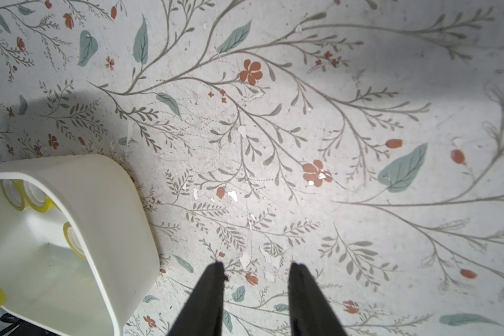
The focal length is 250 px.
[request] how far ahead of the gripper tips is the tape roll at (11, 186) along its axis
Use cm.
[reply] 17.3 cm
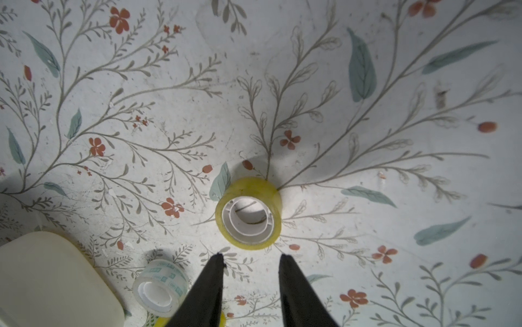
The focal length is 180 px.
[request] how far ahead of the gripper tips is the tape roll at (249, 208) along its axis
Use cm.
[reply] 4.8 cm
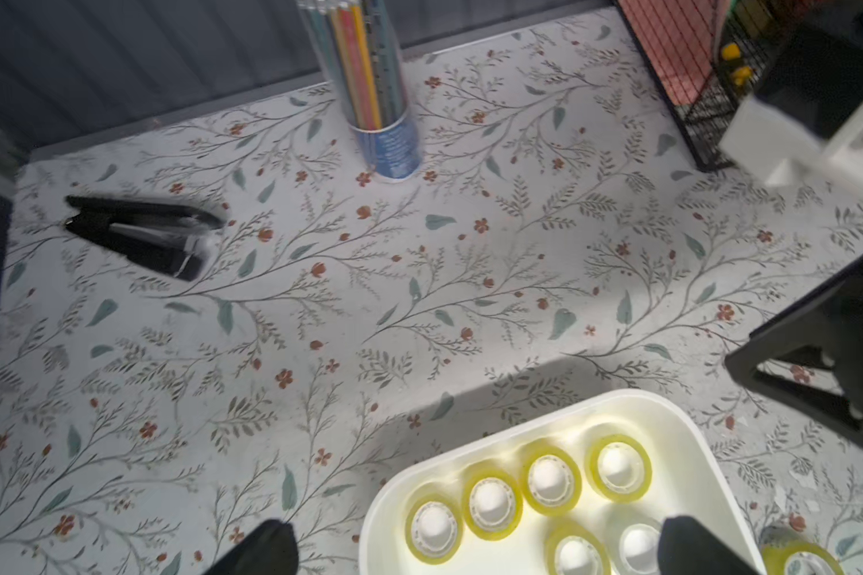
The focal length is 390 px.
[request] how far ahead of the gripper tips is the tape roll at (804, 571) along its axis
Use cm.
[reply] 11.5 cm
